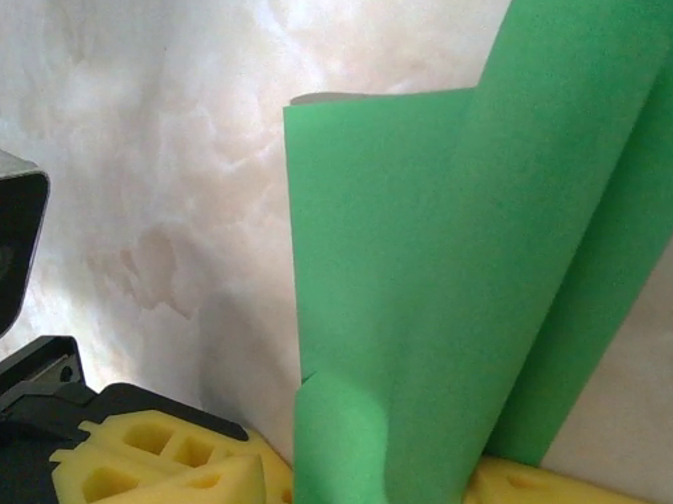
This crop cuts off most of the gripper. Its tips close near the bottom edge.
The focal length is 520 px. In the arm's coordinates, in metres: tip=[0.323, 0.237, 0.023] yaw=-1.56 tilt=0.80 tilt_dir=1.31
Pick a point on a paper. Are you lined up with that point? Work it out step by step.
Paper: pixel (470, 292)
Where the gripper would land if lowered straight down: (374, 476)
Gap right in the image ≈ 0.018 m
Gap up in the image ≈ 0.038 m
Image right, in the arm's axes = (cos(yaw), sin(yaw)) = (cos(-1.56), sin(-1.56)) = (0.011, -1.000)
Image up, in the arm's axes = (-sin(yaw), cos(yaw)) = (1.000, 0.011)
Move = gap right · image right + gap up · image up = 0.018 · (0.011, -1.000) + 0.038 · (1.000, 0.011) = (0.038, -0.018) m
Goal = tip + move = (0.323, 0.237) + (0.038, -0.018) = (0.361, 0.219) m
Length of the move = √(0.038² + (-0.018)²) = 0.042 m
Lined up (within 0.02 m)? 0.042 ≥ 0.02, so no
